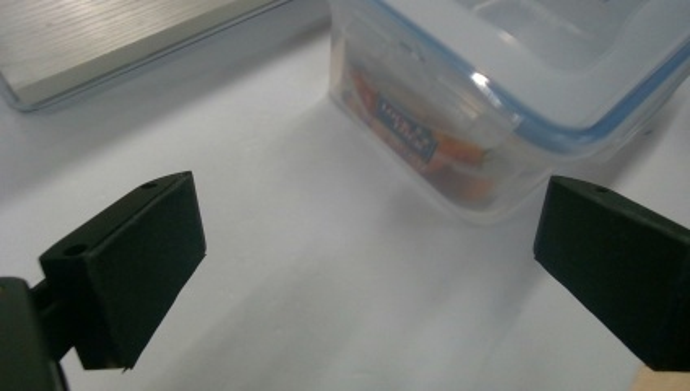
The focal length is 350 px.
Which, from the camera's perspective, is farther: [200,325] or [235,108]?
[235,108]

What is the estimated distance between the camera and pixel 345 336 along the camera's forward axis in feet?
0.432

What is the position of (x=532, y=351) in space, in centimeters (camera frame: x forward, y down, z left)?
(13.6, 6.0, -7.3)

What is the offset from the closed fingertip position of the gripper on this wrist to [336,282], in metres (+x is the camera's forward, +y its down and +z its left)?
(0.030, 0.033, 0.014)

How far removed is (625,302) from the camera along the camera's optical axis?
0.071 meters

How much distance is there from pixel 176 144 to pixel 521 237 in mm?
167

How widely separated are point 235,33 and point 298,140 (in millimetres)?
90

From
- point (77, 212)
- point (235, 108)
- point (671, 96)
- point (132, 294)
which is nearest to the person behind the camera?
point (132, 294)

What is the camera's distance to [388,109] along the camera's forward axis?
0.517ft

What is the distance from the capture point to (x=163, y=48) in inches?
7.46

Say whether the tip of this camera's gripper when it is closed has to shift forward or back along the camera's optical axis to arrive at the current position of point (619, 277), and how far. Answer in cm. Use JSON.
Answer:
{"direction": "back", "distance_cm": 3.9}

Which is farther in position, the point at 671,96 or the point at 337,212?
the point at 671,96

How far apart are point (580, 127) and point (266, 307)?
0.122m

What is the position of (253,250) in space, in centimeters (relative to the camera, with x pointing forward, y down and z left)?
(14.5, 2.2, 3.8)

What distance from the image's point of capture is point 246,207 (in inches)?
6.09

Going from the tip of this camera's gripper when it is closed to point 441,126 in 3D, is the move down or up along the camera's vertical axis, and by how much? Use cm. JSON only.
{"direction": "up", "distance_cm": 2.8}

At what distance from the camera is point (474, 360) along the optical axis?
0.433 feet

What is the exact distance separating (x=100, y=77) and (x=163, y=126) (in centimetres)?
4.4

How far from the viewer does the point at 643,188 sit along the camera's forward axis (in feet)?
0.607

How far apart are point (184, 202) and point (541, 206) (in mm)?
160

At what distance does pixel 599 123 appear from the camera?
4.21 inches

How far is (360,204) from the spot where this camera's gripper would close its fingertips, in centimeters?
5.0

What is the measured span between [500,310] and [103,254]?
0.454 ft

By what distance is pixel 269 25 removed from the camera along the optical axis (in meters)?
0.220

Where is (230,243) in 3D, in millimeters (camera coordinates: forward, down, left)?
(145, 20, 47)

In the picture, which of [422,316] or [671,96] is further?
[671,96]

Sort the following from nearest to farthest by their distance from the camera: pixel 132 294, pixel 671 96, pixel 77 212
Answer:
pixel 132 294 → pixel 77 212 → pixel 671 96
